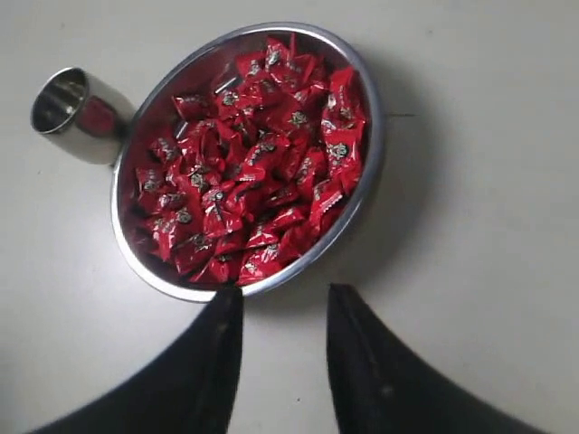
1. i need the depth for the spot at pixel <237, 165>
33.3 centimeters
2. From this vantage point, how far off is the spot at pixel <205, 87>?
41.1 centimeters
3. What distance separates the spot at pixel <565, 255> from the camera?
25.5 centimeters
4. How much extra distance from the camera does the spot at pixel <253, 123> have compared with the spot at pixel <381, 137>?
6.5 centimeters
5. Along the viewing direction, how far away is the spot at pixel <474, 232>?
28.0 centimeters
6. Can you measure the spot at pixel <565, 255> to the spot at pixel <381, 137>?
12.5 centimeters
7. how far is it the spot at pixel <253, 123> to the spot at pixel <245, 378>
18.9 centimeters
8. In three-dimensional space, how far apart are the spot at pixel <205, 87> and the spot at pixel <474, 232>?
26.3 centimeters
